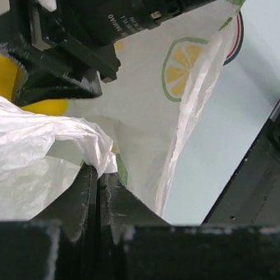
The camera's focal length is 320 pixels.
Input: Need the closer of the point at column 222, row 84 and the point at column 67, row 129 to the camera.
Output: point at column 67, row 129
Input: The point at column 240, row 23 nearer to the lens than the point at column 221, row 220? (yes/no)
Output: no
Input: Camera-to-point at column 226, row 191 range (cm)?
Output: 46.1
